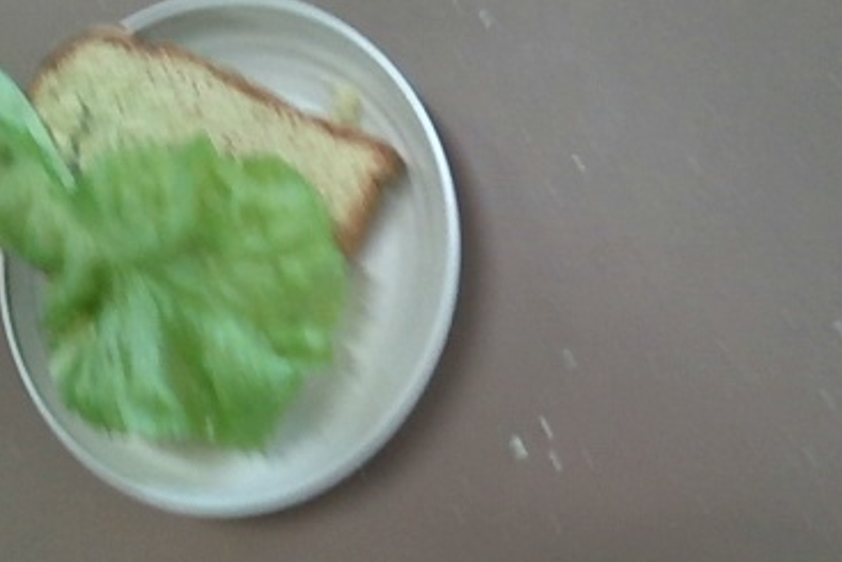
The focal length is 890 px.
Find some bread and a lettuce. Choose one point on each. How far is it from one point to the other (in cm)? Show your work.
Bread: at (113, 90), depth ≈ 33.9 cm
Lettuce: at (191, 262), depth ≈ 33.3 cm
Gap across the image ≈ 7.4 cm
Depth gap = 33.9 − 33.3 = 0.6 cm
Distance = √(gap across the image² + depth gap²) = √(7.4² + 0.6²) = 7.4 cm
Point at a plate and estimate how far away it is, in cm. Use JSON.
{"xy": [292, 47], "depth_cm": 34.1}
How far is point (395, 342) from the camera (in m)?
0.34
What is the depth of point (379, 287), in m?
0.34
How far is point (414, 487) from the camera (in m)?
0.34
